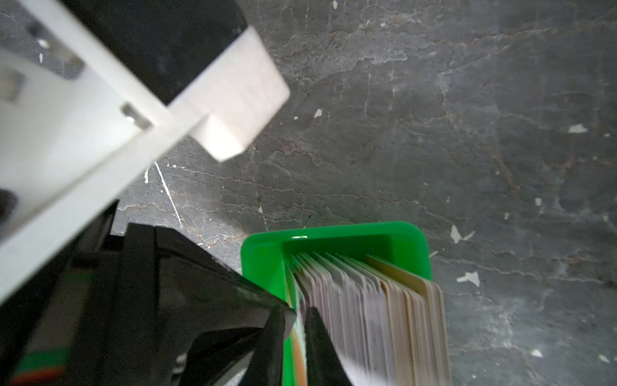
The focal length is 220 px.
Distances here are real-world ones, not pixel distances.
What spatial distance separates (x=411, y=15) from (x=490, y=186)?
0.108 metres

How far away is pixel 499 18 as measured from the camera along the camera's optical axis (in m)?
0.122

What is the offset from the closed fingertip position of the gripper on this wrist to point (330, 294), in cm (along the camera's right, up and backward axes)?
(1.7, 0.7, -0.6)

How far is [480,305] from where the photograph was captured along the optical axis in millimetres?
125

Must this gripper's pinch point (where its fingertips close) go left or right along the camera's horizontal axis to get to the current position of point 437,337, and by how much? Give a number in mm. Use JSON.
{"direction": "right", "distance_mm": 58}

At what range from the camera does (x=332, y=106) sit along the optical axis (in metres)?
0.150

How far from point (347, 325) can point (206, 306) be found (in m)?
0.063

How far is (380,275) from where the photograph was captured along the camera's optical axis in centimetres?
10.4

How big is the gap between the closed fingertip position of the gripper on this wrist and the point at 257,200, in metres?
0.090

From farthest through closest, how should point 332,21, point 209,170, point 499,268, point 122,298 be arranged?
point 209,170
point 332,21
point 499,268
point 122,298

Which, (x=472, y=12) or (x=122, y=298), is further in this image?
(x=472, y=12)

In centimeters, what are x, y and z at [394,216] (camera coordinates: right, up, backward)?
(6.3, -1.4, -13.8)

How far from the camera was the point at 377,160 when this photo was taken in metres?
0.141

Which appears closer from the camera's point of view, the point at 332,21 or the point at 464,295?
the point at 464,295

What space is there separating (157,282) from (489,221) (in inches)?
6.44

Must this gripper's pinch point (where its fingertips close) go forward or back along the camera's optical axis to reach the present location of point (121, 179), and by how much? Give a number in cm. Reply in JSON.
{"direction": "back", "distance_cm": 4.6}

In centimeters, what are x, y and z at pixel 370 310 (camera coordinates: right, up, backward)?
(3.3, -4.8, -9.4)

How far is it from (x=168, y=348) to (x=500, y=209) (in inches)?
6.59

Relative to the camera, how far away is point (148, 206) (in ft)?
0.656

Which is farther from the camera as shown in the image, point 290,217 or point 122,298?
point 290,217

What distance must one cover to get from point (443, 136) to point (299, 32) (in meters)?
0.119

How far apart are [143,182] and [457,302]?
10.20 inches

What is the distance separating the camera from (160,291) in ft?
0.199

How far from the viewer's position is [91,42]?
0.043 m

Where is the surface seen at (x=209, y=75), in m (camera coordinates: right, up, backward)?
(-0.022, 0.028, -0.055)

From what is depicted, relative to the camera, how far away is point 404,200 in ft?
0.447

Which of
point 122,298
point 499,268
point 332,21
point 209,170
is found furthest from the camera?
point 209,170
